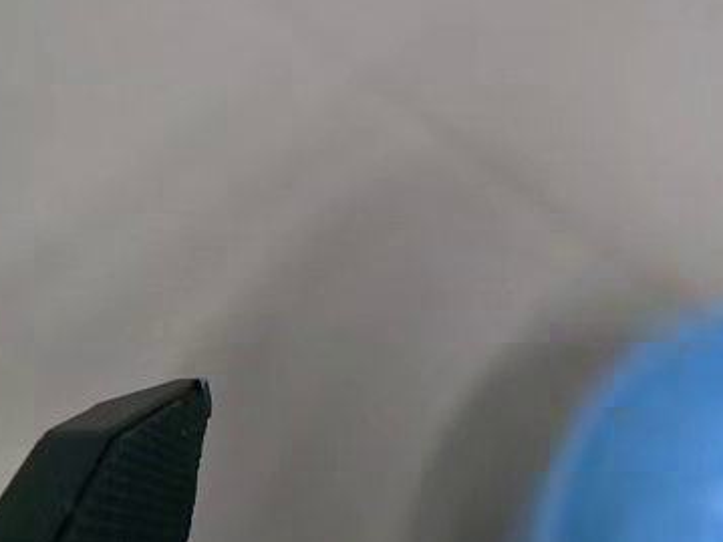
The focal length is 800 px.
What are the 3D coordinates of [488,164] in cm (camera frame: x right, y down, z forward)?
(3.7, -3.1, 23.0)

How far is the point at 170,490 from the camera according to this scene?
89 millimetres

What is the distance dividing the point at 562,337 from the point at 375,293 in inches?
1.99

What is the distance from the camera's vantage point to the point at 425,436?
0.579 ft

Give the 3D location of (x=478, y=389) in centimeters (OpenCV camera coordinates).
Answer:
(2.8, 2.8, 18.7)

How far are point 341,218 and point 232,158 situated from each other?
31 mm

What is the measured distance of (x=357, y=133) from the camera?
0.220m

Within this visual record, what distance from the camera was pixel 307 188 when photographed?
20.5 cm

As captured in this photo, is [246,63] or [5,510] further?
[246,63]

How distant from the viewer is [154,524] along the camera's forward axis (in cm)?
8.3

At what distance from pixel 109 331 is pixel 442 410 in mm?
74

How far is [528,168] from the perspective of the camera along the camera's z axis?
234 mm

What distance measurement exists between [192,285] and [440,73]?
0.353ft

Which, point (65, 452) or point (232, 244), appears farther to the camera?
point (232, 244)

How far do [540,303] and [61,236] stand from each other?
4.61 inches

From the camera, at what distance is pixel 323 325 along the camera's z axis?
0.607 feet

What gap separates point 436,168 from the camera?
222 mm

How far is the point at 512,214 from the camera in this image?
222mm

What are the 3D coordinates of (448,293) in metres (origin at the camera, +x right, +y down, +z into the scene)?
(0.022, 0.006, 0.201)

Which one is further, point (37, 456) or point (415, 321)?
point (415, 321)
